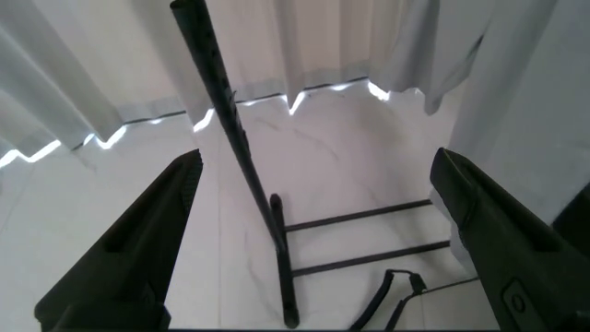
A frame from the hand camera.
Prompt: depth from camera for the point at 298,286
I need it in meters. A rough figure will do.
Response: approx. 0.85 metres

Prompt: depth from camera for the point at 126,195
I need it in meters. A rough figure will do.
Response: approx. 1.12 metres

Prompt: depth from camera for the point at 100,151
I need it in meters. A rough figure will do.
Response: approx. 1.26 metres

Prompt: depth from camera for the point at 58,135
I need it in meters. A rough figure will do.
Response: approx. 1.21 metres

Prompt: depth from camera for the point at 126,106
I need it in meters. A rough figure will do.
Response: approx. 1.27 metres

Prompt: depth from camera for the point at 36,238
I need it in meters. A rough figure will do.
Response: approx. 1.05 metres

